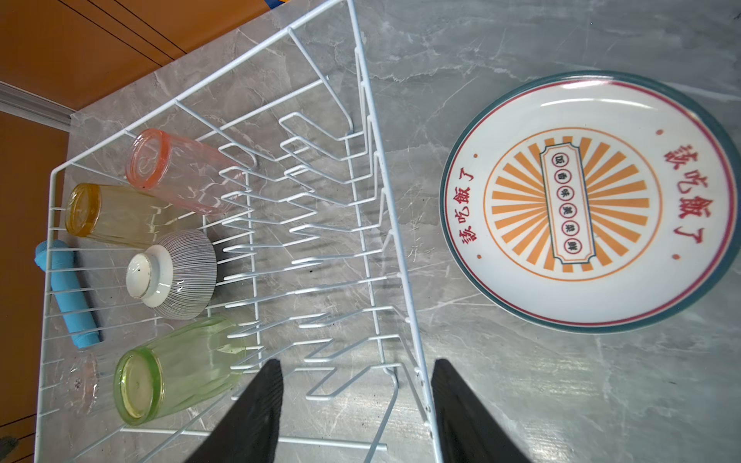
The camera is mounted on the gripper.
For a two-finger grasp, how wide is the pink tumbler? Roughly is fine. 3 inches
